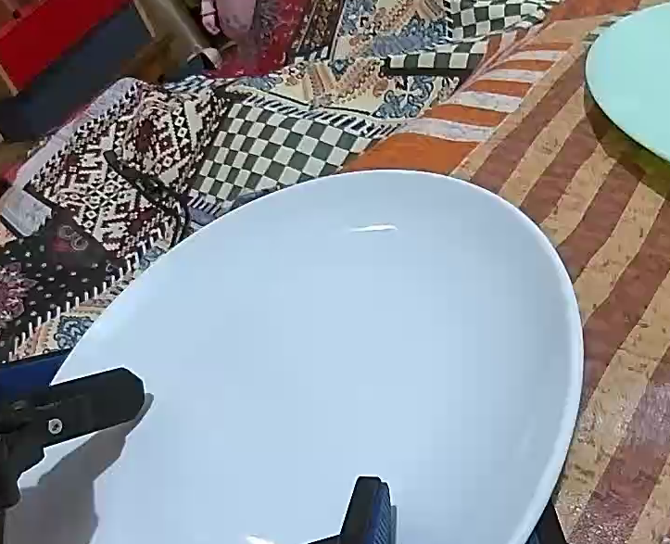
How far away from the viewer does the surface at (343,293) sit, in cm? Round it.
The surface at (343,293) sits about 19 cm away.
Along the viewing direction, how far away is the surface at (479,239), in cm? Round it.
17 cm.
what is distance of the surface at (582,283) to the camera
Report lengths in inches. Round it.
Looks like 6 in.
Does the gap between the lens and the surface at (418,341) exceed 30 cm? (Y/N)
N
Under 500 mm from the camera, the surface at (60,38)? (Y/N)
N
